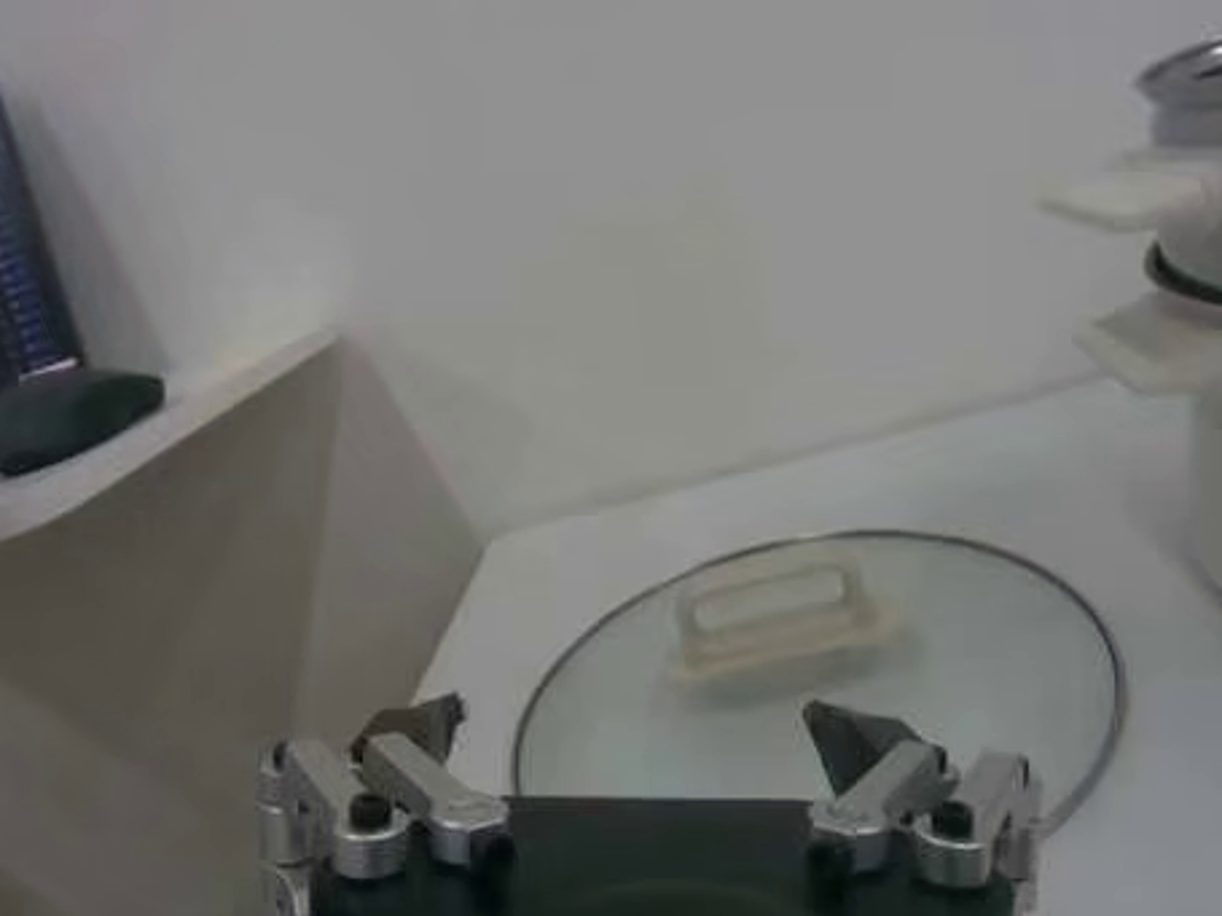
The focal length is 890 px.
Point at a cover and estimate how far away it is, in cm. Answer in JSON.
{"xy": [817, 678], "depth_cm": 41.9}
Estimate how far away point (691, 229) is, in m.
0.620
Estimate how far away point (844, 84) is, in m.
0.570
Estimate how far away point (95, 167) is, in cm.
65.3
